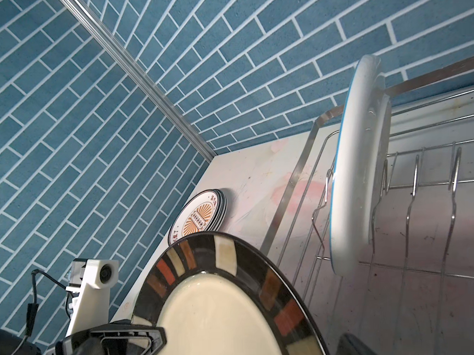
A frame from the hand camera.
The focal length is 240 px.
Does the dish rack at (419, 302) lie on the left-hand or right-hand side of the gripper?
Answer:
right
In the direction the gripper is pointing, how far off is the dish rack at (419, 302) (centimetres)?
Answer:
12.1
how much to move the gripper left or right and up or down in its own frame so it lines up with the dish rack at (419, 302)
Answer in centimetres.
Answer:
right 21.7, down 10.5
